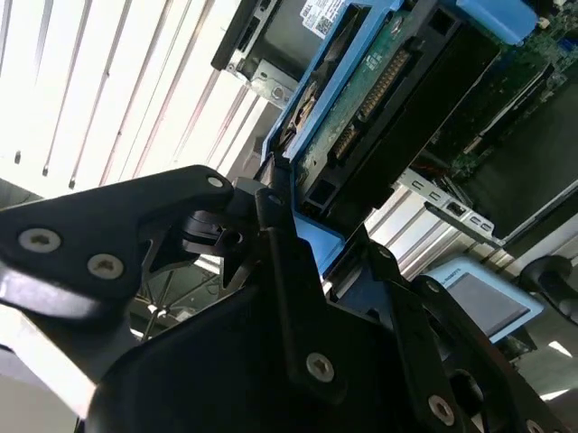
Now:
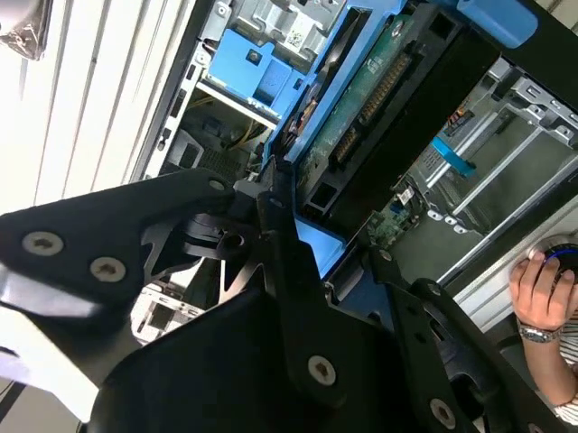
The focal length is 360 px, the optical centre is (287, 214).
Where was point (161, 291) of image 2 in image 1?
hidden
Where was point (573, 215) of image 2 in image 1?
out of view
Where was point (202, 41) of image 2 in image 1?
out of view
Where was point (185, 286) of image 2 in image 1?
hidden
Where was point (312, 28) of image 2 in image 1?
out of view
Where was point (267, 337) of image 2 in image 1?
on the gripper
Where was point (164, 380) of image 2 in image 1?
on the gripper
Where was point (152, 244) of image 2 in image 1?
on the gripper
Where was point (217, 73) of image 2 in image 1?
out of view
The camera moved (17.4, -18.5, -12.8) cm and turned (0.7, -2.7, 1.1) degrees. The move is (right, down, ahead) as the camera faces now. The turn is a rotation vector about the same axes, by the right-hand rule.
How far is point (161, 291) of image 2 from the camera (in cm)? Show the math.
Same point in image 1: hidden, so can't triangulate
Depth ≈ 42.3 cm
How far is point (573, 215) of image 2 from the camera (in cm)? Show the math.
Same point in image 1: out of view, so can't triangulate
Depth ≈ 53.1 cm
